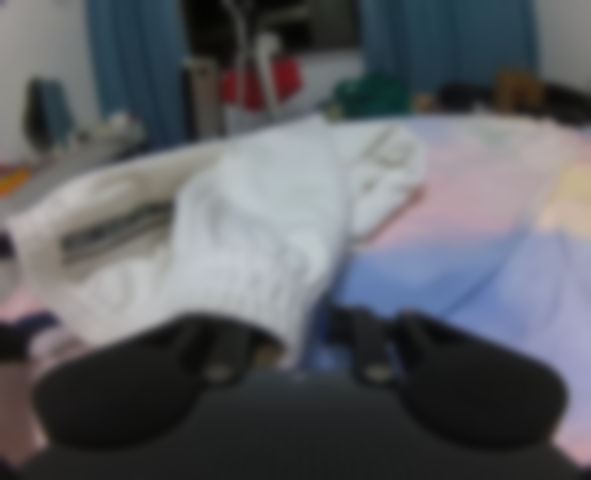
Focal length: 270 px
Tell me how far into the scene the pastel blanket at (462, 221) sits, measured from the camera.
0.26 metres
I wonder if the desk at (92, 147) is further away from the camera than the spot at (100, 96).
No
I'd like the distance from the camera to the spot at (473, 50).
1.18 metres
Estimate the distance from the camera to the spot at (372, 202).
0.28 metres
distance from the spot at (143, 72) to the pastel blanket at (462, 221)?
1.97 metres
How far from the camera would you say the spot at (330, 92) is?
1.52 metres
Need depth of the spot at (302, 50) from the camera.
1.43 metres
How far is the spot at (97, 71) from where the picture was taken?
1.35 metres
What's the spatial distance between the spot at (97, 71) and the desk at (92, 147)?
0.86 metres
